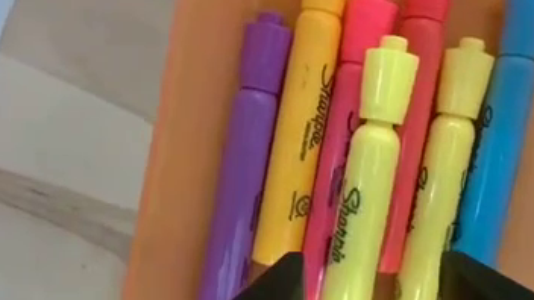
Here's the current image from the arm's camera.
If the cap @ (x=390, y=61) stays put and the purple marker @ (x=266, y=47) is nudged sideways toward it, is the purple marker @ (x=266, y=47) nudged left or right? right
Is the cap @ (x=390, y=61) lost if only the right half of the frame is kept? no
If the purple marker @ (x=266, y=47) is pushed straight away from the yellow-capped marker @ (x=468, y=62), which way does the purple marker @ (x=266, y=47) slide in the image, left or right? left
